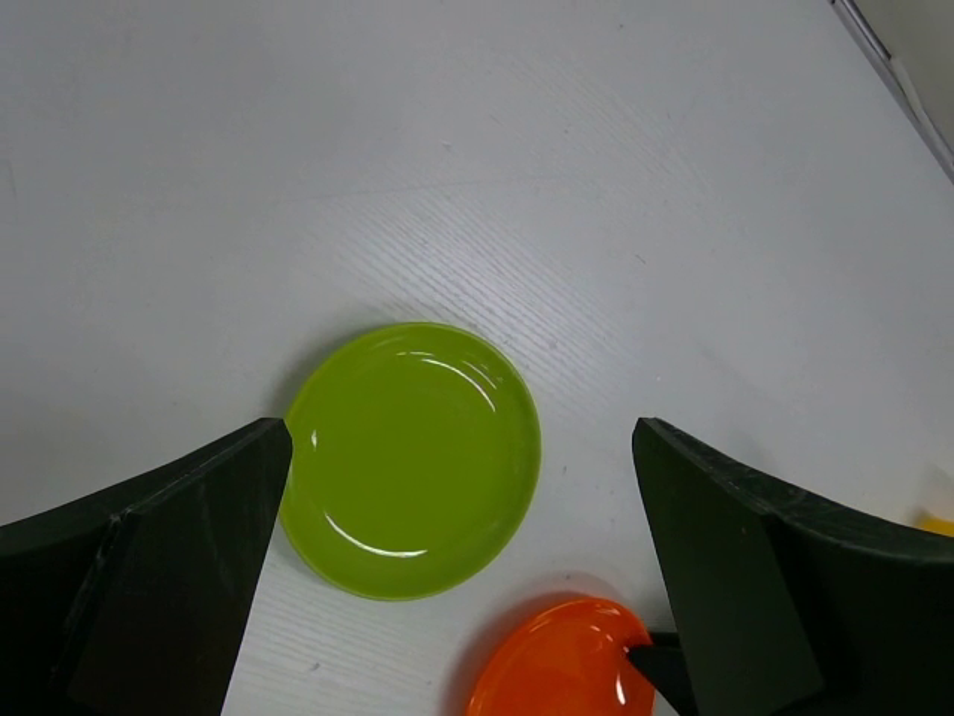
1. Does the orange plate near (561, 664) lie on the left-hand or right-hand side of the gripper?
right
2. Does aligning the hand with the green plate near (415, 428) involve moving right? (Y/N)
N
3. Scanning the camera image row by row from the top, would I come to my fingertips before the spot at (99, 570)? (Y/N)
Y
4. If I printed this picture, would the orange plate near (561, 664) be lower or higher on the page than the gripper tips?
lower
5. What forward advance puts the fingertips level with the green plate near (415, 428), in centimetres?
9.3 cm
